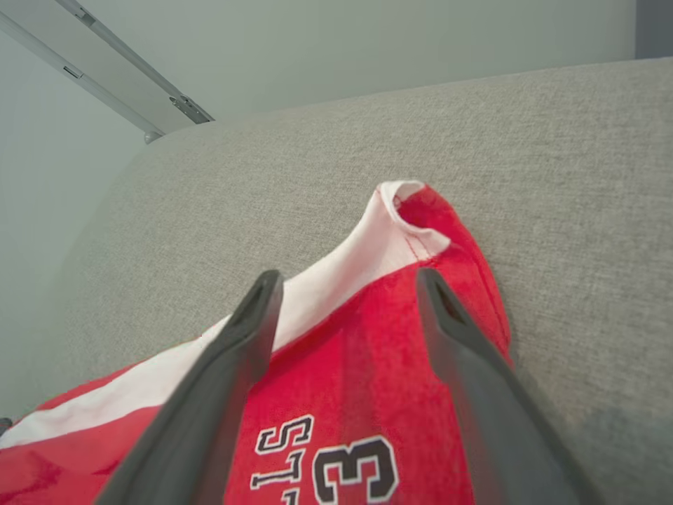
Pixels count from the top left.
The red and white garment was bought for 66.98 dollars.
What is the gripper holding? It doesn't appear to be holding anything.
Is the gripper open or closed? It is open.
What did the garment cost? 66.98 dollars
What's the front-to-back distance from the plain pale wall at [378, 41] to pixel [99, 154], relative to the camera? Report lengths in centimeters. about 31.4 cm
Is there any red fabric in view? Yes, there is red fabric in view.
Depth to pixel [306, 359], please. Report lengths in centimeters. about 14.1 cm
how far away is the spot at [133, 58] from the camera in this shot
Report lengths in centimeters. about 74.8 cm
